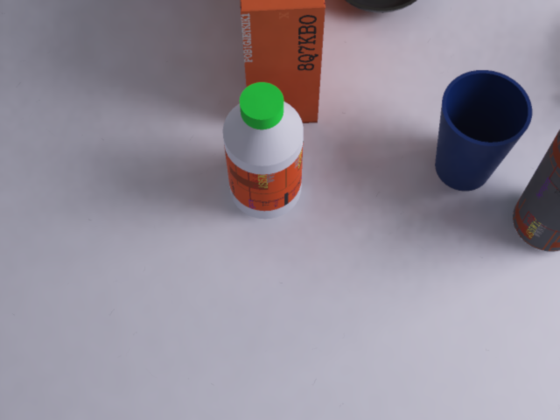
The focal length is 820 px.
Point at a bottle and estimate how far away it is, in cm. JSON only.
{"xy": [263, 152], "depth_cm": 57.4}
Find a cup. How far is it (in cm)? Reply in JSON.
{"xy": [481, 119], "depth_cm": 65.3}
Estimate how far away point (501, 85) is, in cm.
61.5
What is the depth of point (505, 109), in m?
0.629
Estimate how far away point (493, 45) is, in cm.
73.1
